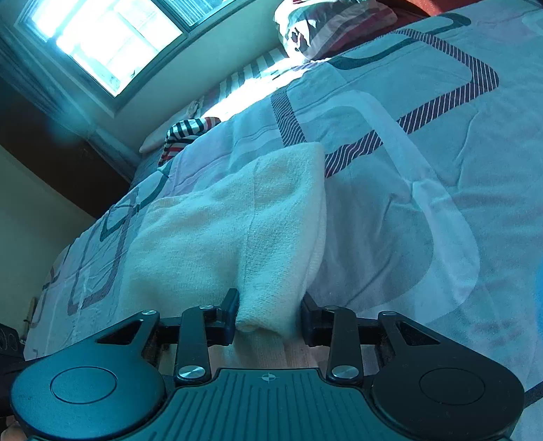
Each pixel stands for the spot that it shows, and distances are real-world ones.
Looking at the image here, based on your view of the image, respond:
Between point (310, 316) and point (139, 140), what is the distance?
228.2 cm

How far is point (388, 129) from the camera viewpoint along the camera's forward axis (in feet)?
0.656

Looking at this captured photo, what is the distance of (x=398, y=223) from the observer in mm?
154

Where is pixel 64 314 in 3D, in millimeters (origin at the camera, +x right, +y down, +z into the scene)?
(-475, 209, 429)

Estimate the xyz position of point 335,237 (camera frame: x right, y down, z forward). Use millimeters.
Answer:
(45, 12, 177)

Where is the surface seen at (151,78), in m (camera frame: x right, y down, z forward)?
(-0.895, -1.081, 1.603)

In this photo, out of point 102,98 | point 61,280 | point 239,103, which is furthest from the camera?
point 102,98

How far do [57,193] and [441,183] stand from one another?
323.7cm

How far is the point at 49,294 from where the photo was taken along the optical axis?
583 mm

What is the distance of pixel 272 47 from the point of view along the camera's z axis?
154.0 centimetres

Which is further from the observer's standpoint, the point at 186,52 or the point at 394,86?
the point at 186,52

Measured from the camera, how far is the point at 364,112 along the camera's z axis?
22.8 cm

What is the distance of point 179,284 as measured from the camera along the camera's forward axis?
159mm

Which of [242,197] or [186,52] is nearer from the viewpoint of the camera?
[242,197]

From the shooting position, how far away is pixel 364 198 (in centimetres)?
18.0

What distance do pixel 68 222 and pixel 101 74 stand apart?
1.614 meters

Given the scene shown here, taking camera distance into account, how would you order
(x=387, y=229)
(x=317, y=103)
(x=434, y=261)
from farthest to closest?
(x=317, y=103) → (x=387, y=229) → (x=434, y=261)

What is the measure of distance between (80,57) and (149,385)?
2.456 m

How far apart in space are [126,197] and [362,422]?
0.590m

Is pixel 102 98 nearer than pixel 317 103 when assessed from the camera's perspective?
No

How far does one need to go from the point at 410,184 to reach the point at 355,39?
43.86 inches

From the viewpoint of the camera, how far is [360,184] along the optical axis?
18.8cm

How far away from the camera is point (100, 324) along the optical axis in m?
0.305
